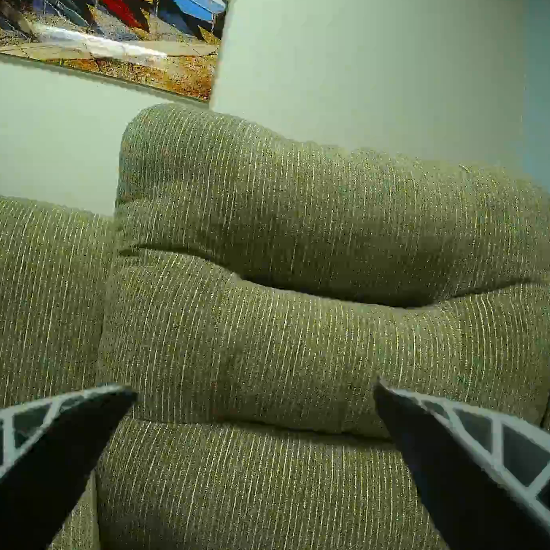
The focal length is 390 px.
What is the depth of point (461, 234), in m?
0.536
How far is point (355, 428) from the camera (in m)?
0.504
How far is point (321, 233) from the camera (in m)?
0.539
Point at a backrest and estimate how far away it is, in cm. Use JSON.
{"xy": [282, 273], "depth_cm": 56.3}
